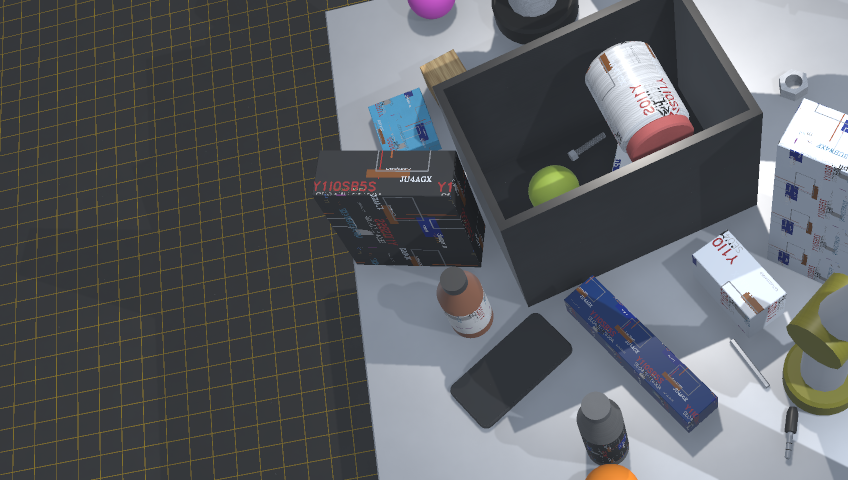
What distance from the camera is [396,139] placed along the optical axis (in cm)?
160.6

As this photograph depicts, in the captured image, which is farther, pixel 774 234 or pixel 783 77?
pixel 783 77

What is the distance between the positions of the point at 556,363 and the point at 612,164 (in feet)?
0.88

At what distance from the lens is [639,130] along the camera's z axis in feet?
4.35

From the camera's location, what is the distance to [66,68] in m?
2.66

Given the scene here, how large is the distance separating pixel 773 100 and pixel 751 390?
0.38m

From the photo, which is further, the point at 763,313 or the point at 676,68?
the point at 676,68

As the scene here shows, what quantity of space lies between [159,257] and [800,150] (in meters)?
1.50

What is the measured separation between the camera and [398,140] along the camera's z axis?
160.5cm

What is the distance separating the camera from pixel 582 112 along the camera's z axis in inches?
60.82

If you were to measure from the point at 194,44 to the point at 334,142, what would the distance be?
0.41m

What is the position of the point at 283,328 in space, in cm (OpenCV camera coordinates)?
(-25.9, 16.3, 229.6)

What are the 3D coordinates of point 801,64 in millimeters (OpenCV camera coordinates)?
(472, -219, 1557)

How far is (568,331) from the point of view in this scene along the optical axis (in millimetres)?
1477

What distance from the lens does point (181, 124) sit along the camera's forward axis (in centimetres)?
253.5

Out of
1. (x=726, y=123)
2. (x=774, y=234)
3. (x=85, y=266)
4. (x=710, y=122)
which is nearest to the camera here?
(x=726, y=123)

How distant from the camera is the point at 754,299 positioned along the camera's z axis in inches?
54.32

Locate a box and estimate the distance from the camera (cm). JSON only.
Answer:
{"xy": [641, 354], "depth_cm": 140.6}
